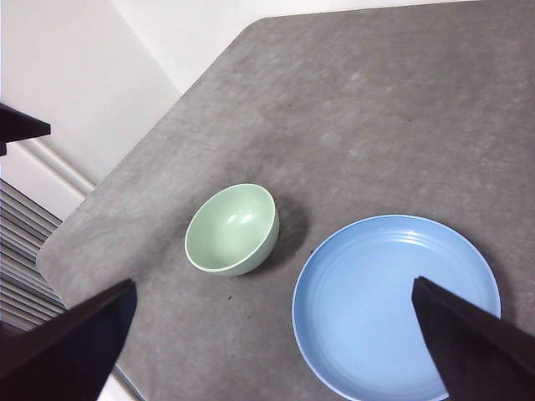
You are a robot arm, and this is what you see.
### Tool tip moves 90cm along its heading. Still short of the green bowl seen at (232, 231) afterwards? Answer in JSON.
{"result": false}

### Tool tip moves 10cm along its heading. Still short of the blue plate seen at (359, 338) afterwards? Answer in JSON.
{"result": true}

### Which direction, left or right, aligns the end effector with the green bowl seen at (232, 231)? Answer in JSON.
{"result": "left"}

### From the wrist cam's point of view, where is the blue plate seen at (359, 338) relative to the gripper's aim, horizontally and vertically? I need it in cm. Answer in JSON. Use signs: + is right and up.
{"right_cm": 8.6, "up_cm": -19.7}

